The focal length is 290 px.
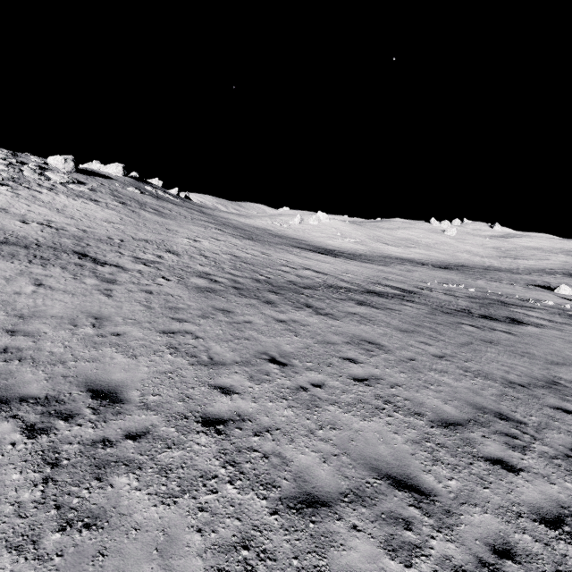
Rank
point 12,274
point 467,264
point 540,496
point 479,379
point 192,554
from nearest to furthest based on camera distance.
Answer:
1. point 192,554
2. point 540,496
3. point 479,379
4. point 12,274
5. point 467,264

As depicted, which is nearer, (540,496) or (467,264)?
(540,496)

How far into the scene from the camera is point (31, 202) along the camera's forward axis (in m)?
24.7

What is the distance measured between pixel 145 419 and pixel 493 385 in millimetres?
9535

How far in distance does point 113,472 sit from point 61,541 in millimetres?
930

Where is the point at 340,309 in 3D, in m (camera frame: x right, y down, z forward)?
(2.63, 1.13, 13.69)

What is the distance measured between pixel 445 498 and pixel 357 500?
1.53m

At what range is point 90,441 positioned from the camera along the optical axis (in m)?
4.68

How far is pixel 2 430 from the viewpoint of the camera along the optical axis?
4.64 m

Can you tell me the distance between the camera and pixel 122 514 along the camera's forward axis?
372 cm

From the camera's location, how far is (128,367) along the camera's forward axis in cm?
677

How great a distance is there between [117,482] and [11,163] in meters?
44.1

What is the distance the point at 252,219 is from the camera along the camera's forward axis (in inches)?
2532

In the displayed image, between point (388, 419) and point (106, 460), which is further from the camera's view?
point (388, 419)

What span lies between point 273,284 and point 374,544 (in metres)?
13.0

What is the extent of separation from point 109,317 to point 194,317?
2597 mm

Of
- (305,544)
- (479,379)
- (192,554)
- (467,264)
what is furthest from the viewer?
(467,264)

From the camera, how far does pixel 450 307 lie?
58.3 feet

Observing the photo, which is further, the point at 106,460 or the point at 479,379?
the point at 479,379

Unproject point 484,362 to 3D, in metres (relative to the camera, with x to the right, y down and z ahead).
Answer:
(7.13, 2.74, 10.26)

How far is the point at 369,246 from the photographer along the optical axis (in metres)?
59.0

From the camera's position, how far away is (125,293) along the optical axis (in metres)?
11.3

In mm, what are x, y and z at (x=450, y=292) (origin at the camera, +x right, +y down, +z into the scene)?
(13037, 533, 22734)
